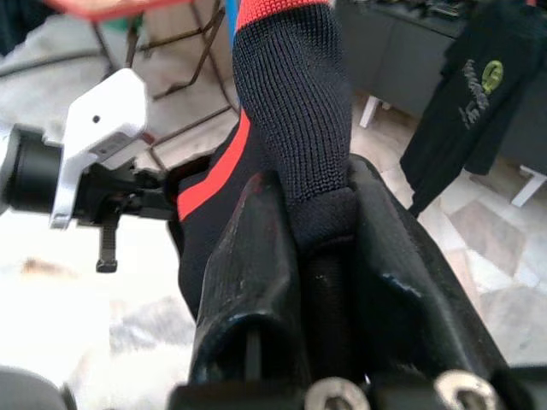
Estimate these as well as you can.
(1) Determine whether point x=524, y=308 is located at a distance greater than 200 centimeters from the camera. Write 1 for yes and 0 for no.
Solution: 0
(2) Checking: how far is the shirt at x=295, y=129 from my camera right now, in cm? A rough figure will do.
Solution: Somewhere near 7 centimeters.
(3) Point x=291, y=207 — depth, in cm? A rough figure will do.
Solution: Roughly 7 centimeters from the viewpoint.
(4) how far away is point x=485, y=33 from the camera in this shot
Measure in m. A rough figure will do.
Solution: 0.89 meters from the camera.
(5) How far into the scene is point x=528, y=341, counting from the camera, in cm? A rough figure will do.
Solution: Roughly 100 centimeters from the viewpoint.
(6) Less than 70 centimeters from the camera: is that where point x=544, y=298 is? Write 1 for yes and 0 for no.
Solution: 0
